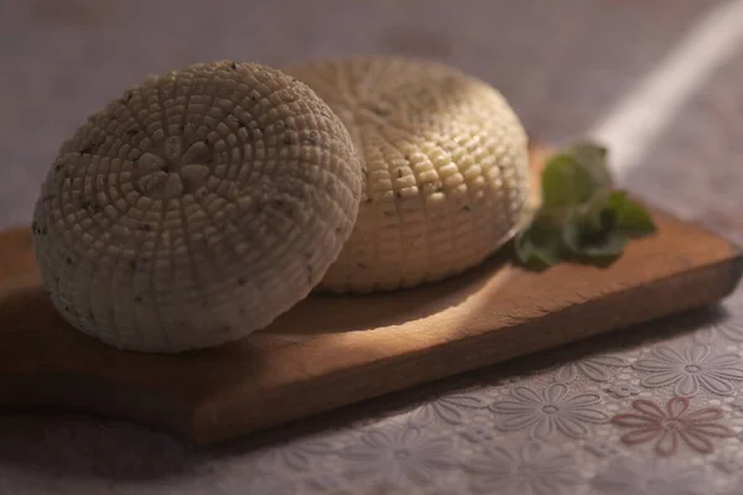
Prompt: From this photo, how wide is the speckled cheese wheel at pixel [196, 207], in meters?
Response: 0.119 m

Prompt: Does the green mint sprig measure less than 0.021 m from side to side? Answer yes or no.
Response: no

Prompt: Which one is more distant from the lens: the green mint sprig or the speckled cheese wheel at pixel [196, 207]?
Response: the green mint sprig

